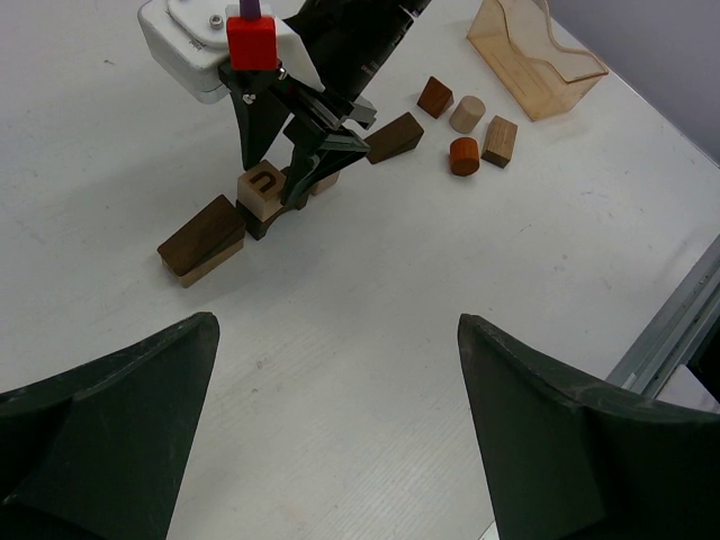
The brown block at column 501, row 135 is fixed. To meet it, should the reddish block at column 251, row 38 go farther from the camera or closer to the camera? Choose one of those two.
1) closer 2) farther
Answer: 2
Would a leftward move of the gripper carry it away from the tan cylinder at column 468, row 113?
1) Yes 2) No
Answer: 1
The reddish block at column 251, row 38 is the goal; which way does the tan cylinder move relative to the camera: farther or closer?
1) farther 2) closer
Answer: 2
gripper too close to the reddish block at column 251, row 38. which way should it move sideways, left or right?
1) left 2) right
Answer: 2
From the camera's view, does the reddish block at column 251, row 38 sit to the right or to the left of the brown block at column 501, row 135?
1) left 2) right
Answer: 1
